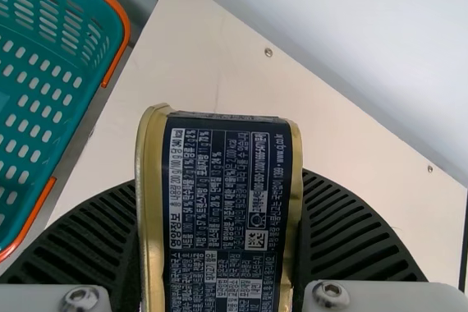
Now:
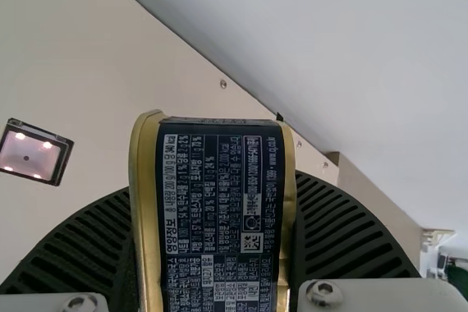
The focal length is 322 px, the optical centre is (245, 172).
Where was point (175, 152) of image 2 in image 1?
moved
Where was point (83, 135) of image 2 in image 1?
hidden
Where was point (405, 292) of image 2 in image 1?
on the gripper
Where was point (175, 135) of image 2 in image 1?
moved
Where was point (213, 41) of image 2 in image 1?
[414, 139]
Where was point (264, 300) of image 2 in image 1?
moved
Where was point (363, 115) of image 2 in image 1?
out of view
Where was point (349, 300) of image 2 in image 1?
on the gripper
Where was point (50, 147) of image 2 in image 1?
hidden
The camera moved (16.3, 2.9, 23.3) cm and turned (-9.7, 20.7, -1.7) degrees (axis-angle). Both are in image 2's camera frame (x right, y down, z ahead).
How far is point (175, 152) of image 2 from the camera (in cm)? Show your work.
Match in image 1: it moved, so can't triangulate
Depth ≈ 9.3 cm
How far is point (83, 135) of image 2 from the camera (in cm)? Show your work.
Match in image 1: hidden, so can't triangulate
Depth ≈ 35.6 cm
